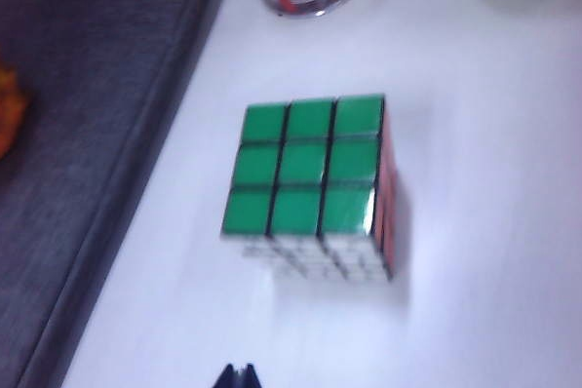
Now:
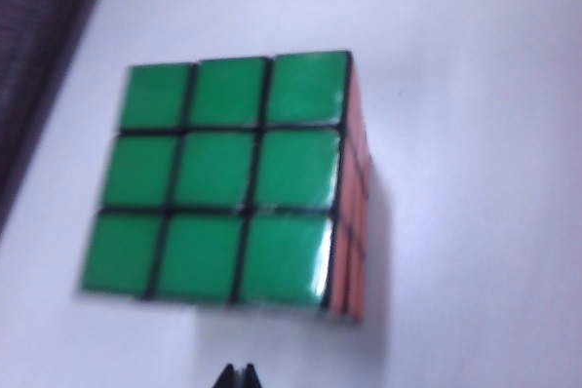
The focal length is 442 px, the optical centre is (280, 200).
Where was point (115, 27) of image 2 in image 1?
[212, 84]
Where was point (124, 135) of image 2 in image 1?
[245, 144]
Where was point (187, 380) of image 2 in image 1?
[269, 319]
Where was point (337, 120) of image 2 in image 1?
[377, 132]
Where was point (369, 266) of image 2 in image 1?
[397, 240]
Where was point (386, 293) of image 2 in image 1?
[409, 257]
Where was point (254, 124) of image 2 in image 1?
[327, 136]
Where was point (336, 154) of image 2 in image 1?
[376, 151]
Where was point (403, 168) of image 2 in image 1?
[420, 175]
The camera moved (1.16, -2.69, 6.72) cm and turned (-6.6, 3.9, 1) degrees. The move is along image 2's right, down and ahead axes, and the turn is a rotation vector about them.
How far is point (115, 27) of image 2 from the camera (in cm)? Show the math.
Match in image 1: (212, 84)
Lens distortion: small
With the camera's turn undone = (212, 84) rotated by (6.6, -3.9, -1) degrees = (175, 27)
Parallax in x = 175 − 115 = 60 px
Pixels from centre = 175 − 280 = -105 px
Depth = (focal length × move right − pixels from centre × move ahead) ÷ parallax = (442 × 1.16 − (-105) × 6.72) ÷ 60 = (512.72 − (-705.6)) ÷ 60 = 1218.32 ÷ 60 = 20.3 cm
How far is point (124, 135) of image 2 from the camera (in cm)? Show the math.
Match in image 1: (245, 144)
Lens distortion: small
With the camera's turn undone = (245, 144) rotated by (6.6, -3.9, -1) degrees = (212, 91)
Parallax in x = 212 − 124 = 88 px
Pixels from centre = 212 − 280 = -68 px
Depth = (focal length × move right − pixels from centre × move ahead) ÷ parallax = (442 × 1.16 − (-68) × 6.72) ÷ 88 = (512.72 − (-456.96)) ÷ 88 = 969.68 ÷ 88 = 11.0 cm
